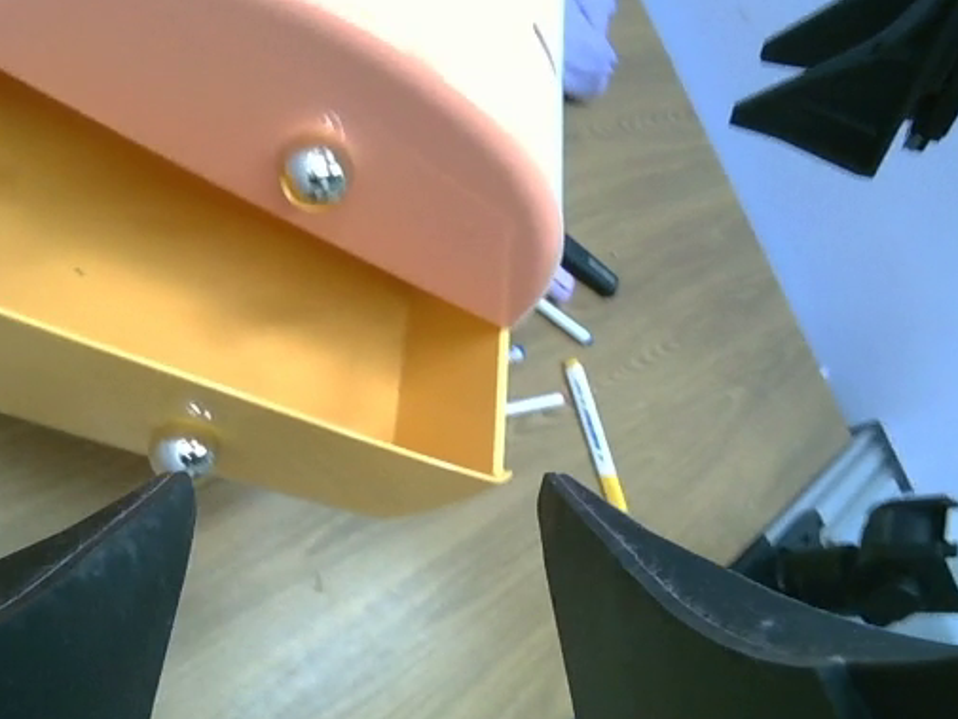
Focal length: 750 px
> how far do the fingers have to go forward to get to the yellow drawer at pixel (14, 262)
13.1 centimeters.
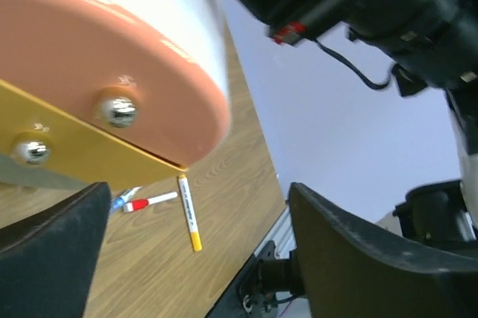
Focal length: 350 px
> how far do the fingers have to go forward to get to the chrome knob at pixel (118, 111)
4.5 centimeters.
